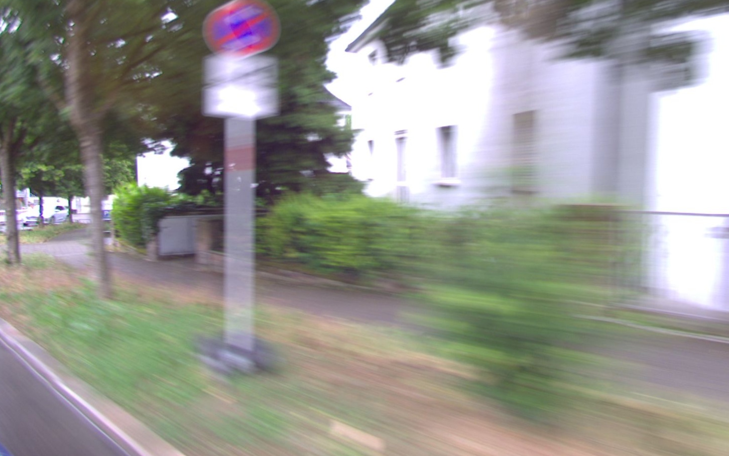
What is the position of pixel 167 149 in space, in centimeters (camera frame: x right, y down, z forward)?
(-513, -199, 1328)

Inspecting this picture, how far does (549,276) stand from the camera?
6.39 m

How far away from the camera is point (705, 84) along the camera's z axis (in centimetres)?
429

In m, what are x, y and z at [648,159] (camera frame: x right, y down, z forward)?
(3.66, -0.85, 6.23)

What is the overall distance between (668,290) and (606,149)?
203 centimetres

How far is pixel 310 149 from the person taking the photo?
12.2 metres

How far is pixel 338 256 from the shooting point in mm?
8998

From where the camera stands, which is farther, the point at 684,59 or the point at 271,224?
the point at 271,224

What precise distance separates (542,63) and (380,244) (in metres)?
5.84

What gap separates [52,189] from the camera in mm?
23470

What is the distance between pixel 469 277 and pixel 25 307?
6.26 meters

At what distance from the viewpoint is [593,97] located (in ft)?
23.3

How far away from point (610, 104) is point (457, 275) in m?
3.18

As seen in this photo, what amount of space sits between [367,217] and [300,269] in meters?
1.98

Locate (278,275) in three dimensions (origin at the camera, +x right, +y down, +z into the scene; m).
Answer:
(-1.66, 0.90, 9.90)

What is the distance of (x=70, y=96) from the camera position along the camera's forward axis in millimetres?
7587

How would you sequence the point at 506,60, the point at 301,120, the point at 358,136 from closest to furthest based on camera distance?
the point at 506,60, the point at 301,120, the point at 358,136

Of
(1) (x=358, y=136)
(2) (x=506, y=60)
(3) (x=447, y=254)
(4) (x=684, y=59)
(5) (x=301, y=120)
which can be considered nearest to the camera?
(2) (x=506, y=60)

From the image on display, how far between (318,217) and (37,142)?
7.55 metres

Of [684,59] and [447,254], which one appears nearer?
[684,59]

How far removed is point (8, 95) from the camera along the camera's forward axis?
8.06 metres

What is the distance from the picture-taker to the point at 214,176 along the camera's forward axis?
16.6 metres
